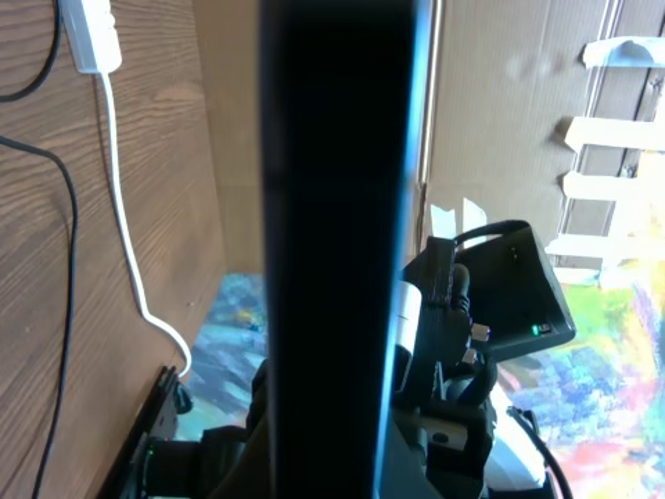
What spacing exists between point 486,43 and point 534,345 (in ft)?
2.47

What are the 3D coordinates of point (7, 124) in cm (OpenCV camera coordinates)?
(-25.7, -9.9, 33.9)

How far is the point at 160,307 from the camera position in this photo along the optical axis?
64.0 cm

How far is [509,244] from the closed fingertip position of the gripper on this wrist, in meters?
0.17

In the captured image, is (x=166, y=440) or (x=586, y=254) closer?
(x=166, y=440)

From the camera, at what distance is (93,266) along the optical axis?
46.4 centimetres

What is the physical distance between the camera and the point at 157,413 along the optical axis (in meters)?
0.58

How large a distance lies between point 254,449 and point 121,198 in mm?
528

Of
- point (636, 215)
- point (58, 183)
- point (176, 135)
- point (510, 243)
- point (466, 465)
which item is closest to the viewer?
point (466, 465)

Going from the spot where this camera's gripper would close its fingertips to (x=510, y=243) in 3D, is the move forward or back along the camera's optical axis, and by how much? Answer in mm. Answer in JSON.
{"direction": "forward", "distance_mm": 141}

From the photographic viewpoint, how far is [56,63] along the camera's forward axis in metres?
0.40

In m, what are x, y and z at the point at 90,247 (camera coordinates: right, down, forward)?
(-0.254, -0.002, 0.458)

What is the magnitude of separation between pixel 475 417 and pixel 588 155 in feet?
2.96

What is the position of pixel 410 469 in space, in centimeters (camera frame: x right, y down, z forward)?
(1.2, 3.3, 6.9)

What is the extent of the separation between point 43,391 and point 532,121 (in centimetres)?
90.5

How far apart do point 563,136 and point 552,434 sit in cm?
84.4

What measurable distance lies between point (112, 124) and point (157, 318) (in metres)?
0.27

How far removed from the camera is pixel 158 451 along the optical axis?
523 mm

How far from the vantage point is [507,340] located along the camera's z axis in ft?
0.77

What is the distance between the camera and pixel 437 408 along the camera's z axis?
0.19m

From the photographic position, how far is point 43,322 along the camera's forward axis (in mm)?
382

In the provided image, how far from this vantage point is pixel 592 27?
0.83 metres

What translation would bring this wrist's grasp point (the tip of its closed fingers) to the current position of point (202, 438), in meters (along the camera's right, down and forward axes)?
(-0.147, 0.190, 0.427)

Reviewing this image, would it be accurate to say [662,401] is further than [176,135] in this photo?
Yes

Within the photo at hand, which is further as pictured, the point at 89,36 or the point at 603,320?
the point at 603,320

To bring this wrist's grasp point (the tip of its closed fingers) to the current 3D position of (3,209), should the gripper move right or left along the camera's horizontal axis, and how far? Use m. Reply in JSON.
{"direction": "left", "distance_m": 0.251}

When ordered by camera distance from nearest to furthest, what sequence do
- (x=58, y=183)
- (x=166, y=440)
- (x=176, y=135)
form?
(x=58, y=183), (x=166, y=440), (x=176, y=135)
